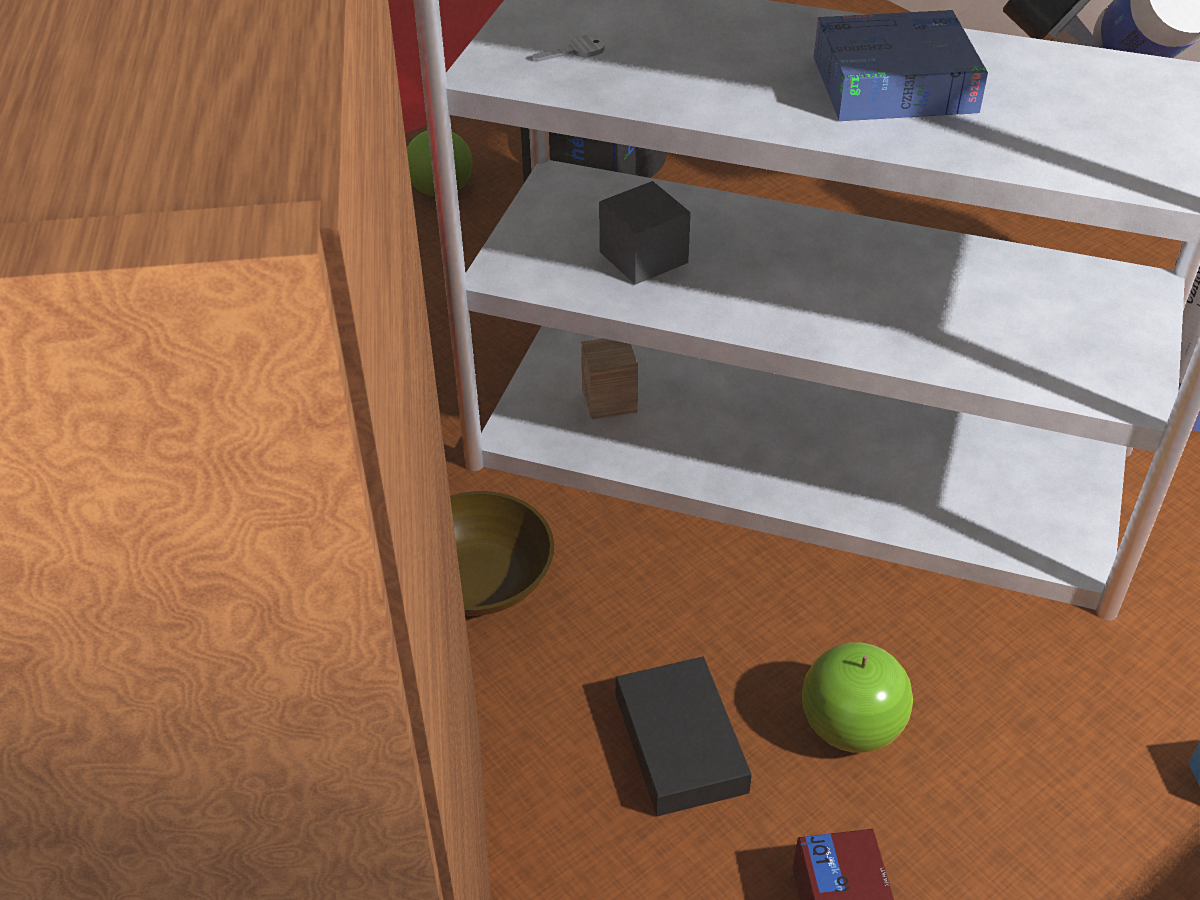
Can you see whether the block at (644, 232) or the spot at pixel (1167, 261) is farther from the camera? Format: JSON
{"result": "spot at pixel (1167, 261)"}
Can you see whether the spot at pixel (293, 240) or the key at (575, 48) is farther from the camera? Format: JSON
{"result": "key at (575, 48)"}
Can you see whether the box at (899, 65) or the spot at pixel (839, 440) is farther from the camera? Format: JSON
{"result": "spot at pixel (839, 440)"}
